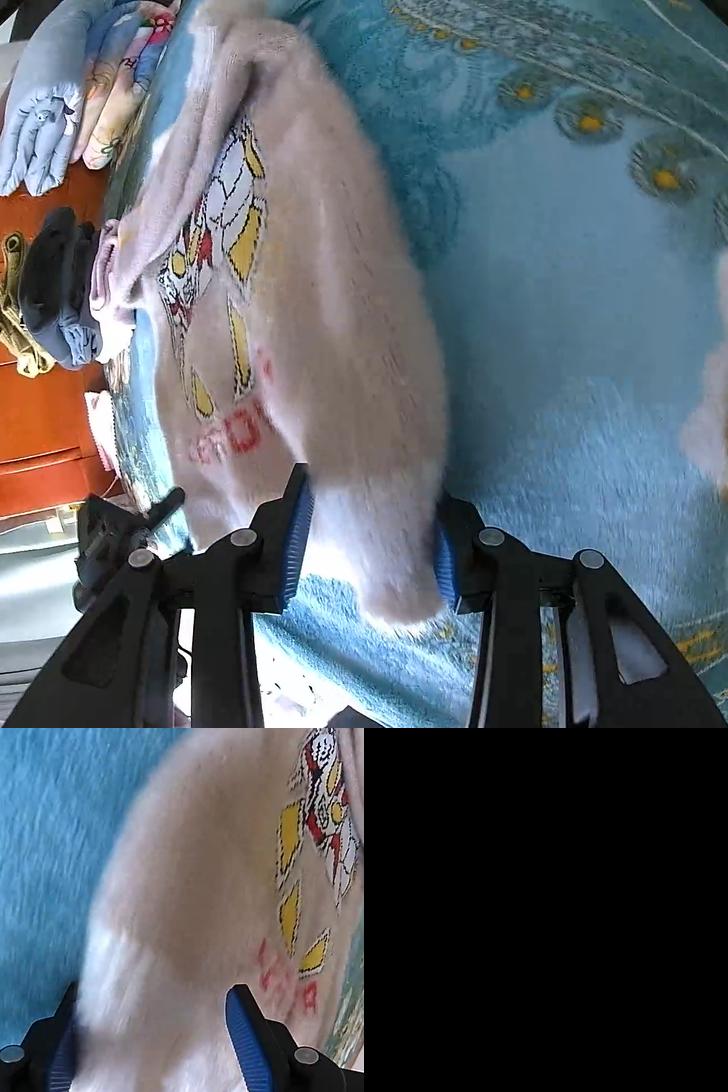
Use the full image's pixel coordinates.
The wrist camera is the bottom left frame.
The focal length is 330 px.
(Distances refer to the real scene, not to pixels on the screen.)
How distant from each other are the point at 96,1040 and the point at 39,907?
0.057 meters

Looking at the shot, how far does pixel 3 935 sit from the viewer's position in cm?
10.2

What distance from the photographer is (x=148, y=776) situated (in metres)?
0.130

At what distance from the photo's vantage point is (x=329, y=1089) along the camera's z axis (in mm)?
65

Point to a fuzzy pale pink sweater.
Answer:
[204, 869]

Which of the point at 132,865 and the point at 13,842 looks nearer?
the point at 13,842

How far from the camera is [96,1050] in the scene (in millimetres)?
125

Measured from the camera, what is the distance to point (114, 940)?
124 millimetres

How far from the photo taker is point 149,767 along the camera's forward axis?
0.129 meters

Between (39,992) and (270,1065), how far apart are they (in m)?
0.087

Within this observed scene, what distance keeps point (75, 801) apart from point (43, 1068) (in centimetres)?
8.7

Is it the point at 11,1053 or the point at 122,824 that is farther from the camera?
the point at 122,824

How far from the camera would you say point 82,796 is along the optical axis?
0.111 m

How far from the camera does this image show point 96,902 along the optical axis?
4.95 inches

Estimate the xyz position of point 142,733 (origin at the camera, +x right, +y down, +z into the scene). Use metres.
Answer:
(-0.015, -0.072, 0.122)

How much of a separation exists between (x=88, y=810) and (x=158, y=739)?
0.046 metres

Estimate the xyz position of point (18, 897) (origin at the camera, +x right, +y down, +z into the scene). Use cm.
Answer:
(-5.5, -0.4, 10.2)

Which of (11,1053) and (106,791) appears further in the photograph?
(106,791)
